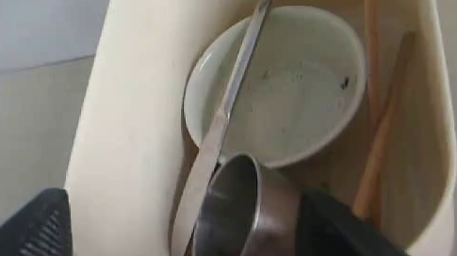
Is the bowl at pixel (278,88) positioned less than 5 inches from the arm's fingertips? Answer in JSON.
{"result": false}
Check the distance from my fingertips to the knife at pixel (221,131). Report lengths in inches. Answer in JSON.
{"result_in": 8.4}
